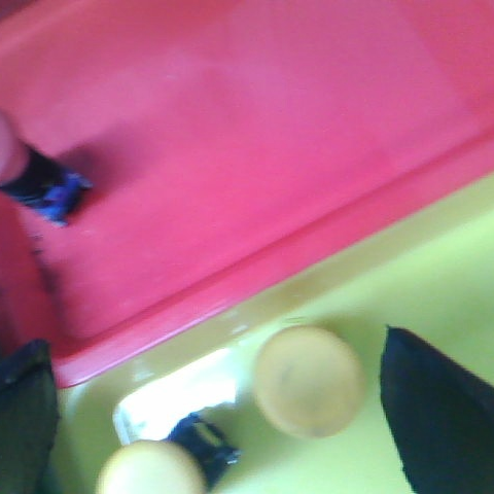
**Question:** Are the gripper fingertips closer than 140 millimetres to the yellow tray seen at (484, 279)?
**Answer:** nope

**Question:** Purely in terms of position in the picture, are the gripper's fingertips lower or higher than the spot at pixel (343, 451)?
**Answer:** higher

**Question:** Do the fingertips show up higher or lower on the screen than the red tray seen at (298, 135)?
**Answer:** lower

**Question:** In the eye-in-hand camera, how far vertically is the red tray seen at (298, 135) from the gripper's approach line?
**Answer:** 26 millimetres up

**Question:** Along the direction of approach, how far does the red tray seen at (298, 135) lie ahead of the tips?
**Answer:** about 177 millimetres

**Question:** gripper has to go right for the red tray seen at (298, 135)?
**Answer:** yep

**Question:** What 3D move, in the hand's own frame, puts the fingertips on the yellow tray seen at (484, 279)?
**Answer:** 126 millimetres right, 32 millimetres down, 116 millimetres forward

